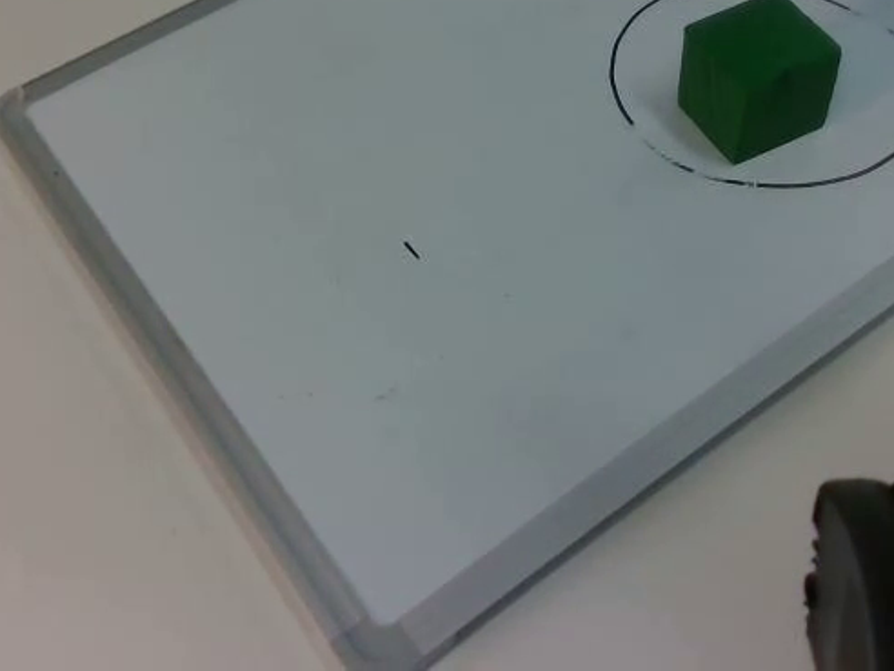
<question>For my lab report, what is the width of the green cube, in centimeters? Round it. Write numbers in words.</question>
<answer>Seven centimetres.</answer>
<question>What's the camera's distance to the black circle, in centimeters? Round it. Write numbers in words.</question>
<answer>Fifty centimetres.</answer>
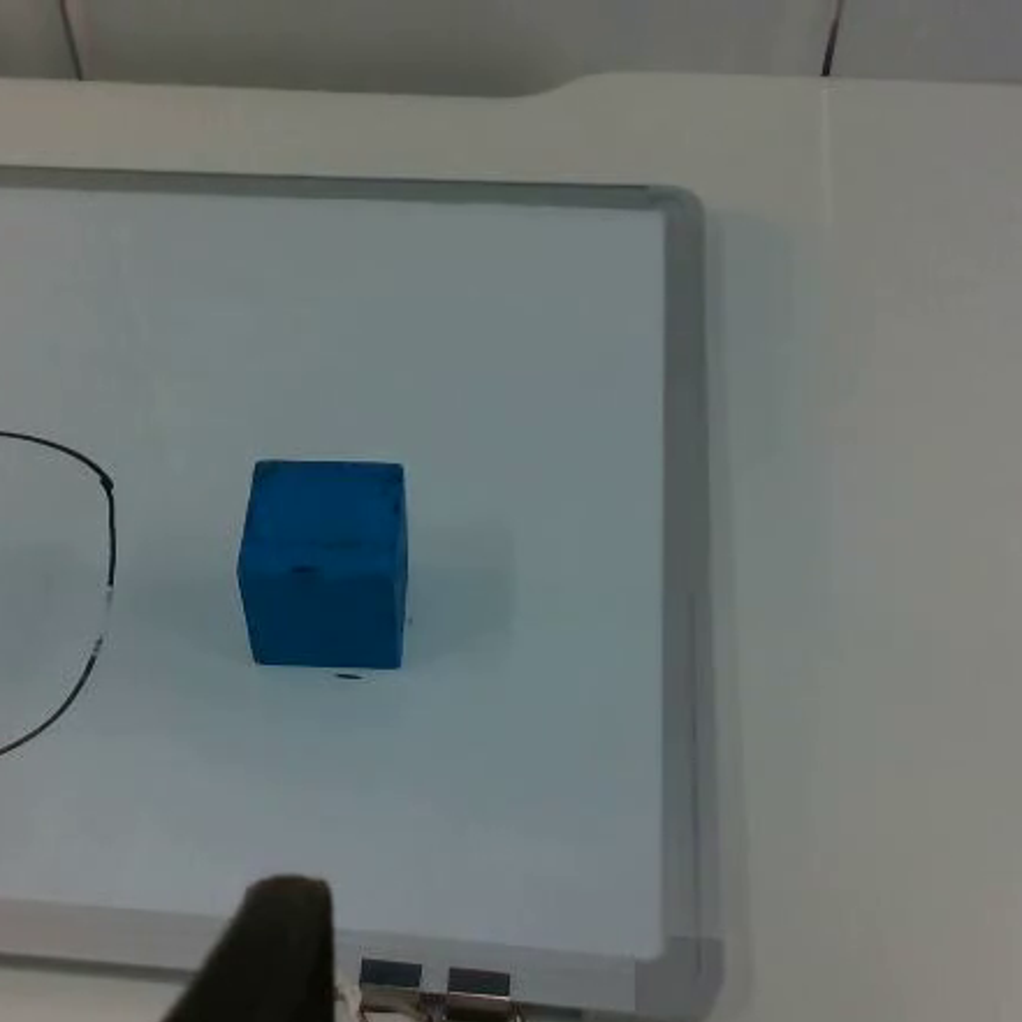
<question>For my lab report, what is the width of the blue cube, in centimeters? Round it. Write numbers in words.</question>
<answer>Five centimetres.</answer>
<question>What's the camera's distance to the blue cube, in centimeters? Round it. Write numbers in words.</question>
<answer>Forty-three centimetres.</answer>
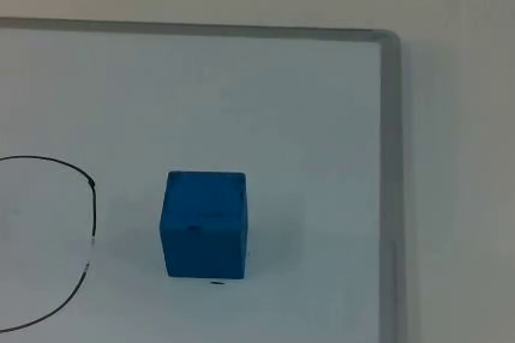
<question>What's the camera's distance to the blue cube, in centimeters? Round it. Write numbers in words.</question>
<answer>Forty-three centimetres.</answer>
